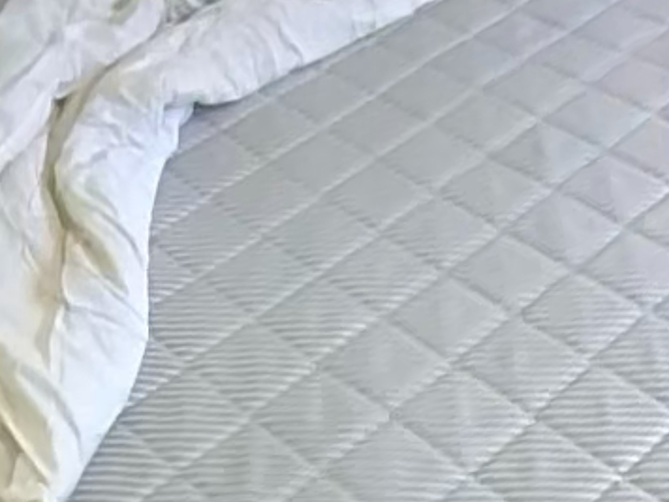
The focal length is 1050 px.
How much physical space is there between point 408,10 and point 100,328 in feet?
2.58

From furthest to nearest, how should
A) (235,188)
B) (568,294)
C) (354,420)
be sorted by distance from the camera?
(235,188) > (568,294) > (354,420)

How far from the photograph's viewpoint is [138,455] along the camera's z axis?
1.12 metres

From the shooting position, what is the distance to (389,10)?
1.65 m

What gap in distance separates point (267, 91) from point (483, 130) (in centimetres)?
31.5

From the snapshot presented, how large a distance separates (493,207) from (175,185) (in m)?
0.43

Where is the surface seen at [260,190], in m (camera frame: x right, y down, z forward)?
(-0.100, -0.081, 1.411)

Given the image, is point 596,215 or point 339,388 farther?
point 596,215

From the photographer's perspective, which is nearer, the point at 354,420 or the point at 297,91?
the point at 354,420

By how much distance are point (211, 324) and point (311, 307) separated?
0.397ft

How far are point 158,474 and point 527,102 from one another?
0.76 meters

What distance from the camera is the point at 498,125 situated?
4.842 ft

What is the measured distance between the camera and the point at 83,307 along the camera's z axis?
3.802 feet

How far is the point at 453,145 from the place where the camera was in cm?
145.6

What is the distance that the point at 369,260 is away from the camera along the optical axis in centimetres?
132.9

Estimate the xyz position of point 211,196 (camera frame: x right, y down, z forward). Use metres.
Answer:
(-0.168, -0.074, 1.421)

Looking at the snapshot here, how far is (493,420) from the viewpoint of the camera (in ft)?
3.76

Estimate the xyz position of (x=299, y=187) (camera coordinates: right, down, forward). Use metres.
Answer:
(-0.047, -0.085, 1.400)

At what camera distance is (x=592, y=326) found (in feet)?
4.00

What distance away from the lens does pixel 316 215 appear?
54.09 inches

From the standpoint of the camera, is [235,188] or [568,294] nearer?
[568,294]

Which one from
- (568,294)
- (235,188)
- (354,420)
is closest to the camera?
(354,420)

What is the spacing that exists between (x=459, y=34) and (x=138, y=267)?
70.5 cm
